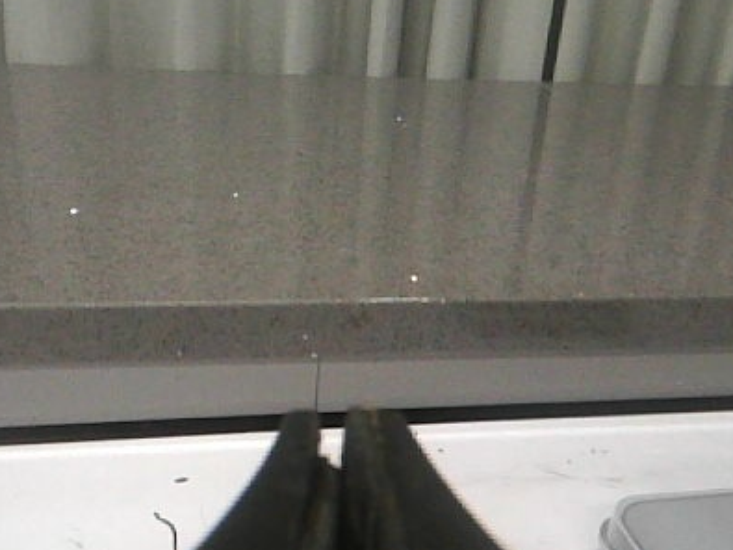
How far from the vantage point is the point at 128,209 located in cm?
68.7

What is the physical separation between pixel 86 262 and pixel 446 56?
0.74 meters

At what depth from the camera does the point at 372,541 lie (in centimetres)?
9.4

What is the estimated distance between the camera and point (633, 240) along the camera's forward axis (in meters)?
0.70

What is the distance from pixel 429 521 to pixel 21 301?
1.618 ft

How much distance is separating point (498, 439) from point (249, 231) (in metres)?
0.23

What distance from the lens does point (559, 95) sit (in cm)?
117.4

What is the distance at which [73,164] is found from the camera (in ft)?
2.54

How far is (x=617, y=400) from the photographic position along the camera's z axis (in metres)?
0.65

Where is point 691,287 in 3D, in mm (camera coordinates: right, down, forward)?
(222, 8, 629)

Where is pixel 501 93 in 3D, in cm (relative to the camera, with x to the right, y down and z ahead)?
(17.2, -23.0, 116.2)

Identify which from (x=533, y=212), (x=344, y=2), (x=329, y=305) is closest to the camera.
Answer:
(x=329, y=305)

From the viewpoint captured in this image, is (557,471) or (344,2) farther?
(344,2)

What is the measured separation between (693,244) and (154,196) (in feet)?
1.37

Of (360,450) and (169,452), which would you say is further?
(169,452)

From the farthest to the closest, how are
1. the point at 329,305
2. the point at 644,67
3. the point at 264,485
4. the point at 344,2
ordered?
the point at 644,67, the point at 344,2, the point at 329,305, the point at 264,485

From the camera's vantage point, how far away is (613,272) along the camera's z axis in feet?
2.11

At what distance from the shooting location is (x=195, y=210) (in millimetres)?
693

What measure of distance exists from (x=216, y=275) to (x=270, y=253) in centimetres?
5.4

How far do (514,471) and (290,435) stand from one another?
0.49 m

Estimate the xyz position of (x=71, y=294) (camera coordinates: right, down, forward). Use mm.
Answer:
(-179, 12, 549)

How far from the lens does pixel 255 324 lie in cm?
56.5

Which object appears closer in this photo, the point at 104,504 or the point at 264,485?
the point at 264,485
